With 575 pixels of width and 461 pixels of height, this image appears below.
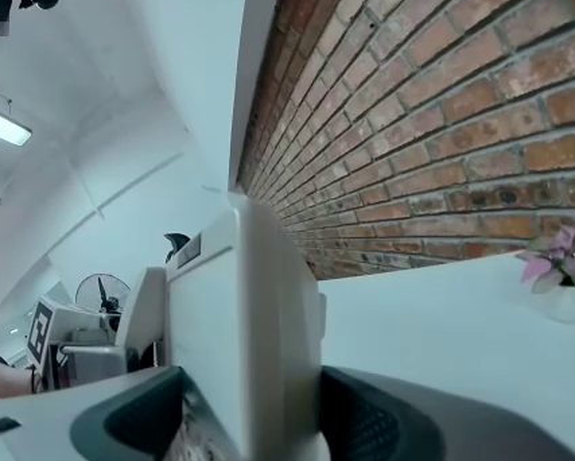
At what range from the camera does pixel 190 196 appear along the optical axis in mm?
2153

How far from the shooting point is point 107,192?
1.853 metres

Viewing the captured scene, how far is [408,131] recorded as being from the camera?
0.428m

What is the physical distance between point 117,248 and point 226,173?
5.242 feet

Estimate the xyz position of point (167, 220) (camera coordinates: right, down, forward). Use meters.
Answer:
(-1.335, -0.153, 2.059)

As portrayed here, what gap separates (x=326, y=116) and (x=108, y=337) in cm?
73.4

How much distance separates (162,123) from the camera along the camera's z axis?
210.0 centimetres

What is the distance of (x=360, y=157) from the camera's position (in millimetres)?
602

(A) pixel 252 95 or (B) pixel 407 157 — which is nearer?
(B) pixel 407 157

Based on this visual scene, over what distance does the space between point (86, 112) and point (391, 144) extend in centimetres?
301.5

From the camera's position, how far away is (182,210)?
83.27 inches

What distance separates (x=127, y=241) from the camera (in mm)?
1898

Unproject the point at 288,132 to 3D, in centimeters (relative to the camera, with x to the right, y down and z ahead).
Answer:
(1.5, -41.3, 85.2)

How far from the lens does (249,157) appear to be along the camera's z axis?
1.433 meters

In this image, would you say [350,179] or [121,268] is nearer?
[350,179]

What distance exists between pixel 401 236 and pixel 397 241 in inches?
1.13

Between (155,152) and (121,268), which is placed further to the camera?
(155,152)

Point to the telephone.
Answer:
[243,386]
